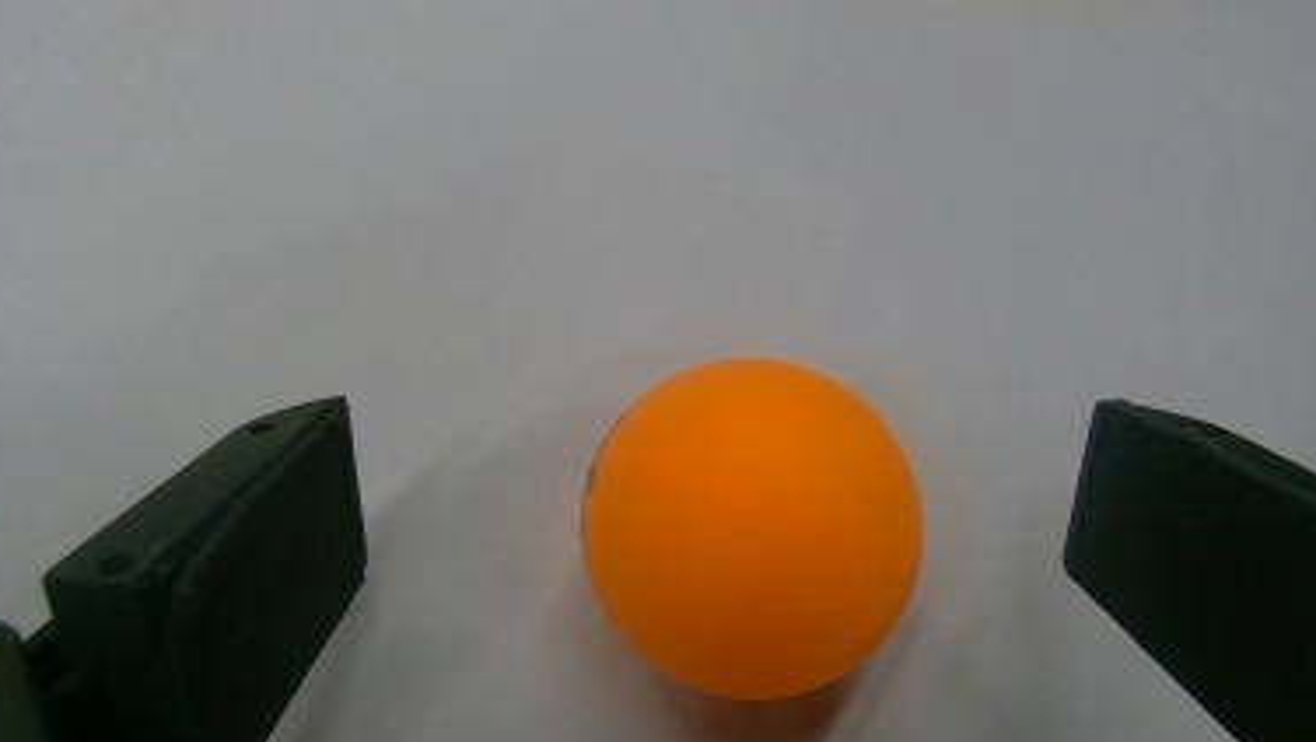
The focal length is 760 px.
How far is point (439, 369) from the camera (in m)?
0.122
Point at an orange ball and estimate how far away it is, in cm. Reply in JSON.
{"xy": [750, 498], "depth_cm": 7.8}
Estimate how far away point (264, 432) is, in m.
0.082
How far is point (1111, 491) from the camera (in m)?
0.089
